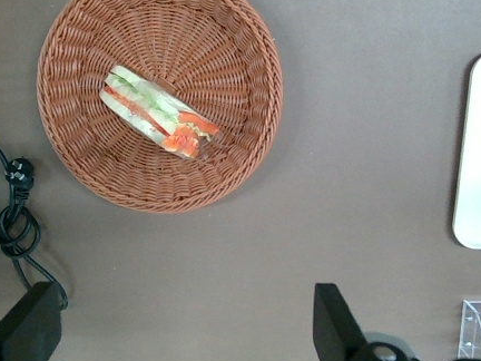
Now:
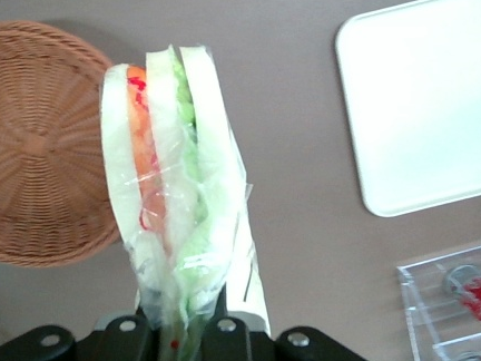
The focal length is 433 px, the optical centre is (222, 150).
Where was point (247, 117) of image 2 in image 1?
[365, 118]
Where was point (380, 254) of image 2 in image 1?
[450, 283]
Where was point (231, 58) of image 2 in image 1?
[367, 58]
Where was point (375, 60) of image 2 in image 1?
out of view
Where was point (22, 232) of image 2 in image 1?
[122, 171]
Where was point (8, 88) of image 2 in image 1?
[152, 30]
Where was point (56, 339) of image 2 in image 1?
on the gripper
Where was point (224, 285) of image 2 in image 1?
moved
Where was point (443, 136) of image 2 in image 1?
out of view
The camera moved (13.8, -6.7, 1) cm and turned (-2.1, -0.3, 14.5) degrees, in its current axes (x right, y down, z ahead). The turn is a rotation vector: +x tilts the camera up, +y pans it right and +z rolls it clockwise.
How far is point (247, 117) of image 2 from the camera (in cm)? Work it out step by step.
Match in image 1: (365, 118)
Lens distortion: small
With the camera's turn undone = (365, 118) rotated by (2.1, 0.3, -14.5) degrees = (354, 67)
Parallax in x = 354 - 247 = 107 px
Pixels from centre = 354 - 222 = 132 px
Depth = (focal length * move right - pixels from centre * move ahead) / parallax = (433 * 13.8 - 132 * 1) / 107 = (5975.4 - 132) / 107 = 5843.4 / 107 = 54.6 cm
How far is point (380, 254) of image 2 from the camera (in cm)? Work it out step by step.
Match in image 1: (450, 283)
Lens distortion: small
With the camera's turn undone = (450, 283) rotated by (2.1, 0.3, -14.5) degrees = (475, 205)
Parallax in x = 475 - 380 = 95 px
Pixels from centre = 475 - 222 = 253 px
Depth = (focal length * move right - pixels from centre * move ahead) / parallax = (433 * 13.8 - 253 * 1) / 95 = (5975.4 - 253) / 95 = 5722.4 / 95 = 60.2 cm
